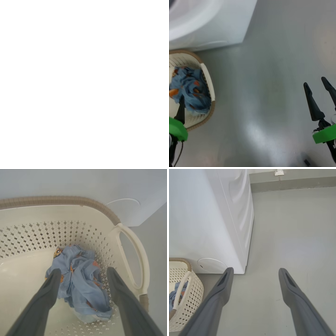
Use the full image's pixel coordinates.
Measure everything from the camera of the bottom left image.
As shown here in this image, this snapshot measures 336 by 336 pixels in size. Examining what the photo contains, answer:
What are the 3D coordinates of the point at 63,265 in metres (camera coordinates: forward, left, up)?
(0.205, 0.035, -0.024)

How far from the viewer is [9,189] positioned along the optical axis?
146 millimetres

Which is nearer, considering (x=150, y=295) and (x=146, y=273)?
(x=146, y=273)

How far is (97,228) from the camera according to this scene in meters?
0.204

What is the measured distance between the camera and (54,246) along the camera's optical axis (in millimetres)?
285

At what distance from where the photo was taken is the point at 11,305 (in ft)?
0.805

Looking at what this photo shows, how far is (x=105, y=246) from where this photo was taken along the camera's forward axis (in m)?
0.204

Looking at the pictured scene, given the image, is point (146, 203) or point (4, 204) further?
point (146, 203)

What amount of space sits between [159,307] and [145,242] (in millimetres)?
178

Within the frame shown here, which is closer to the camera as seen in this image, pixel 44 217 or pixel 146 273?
pixel 146 273

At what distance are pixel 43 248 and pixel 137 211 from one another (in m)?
0.244

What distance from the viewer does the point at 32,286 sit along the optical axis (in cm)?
26.4

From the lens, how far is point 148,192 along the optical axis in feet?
0.686

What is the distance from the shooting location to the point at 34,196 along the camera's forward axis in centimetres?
16.4

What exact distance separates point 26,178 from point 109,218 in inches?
4.79

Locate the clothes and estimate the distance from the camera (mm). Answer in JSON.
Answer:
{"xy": [82, 278], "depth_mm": 167}

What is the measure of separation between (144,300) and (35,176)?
20.2 cm

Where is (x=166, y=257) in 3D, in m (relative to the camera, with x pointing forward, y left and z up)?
(0.335, -0.247, -0.016)
